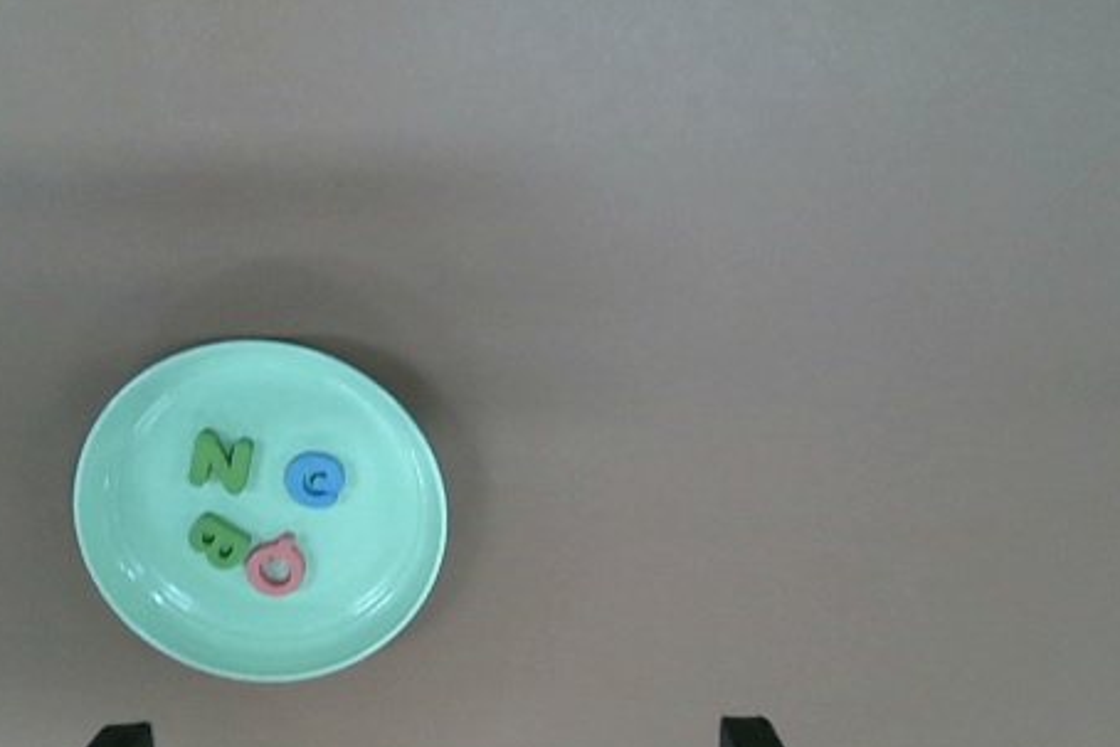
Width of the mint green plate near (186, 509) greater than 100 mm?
yes
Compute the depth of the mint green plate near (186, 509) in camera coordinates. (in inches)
The camera is separated from the mint green plate near (186, 509) by 20.8 in.
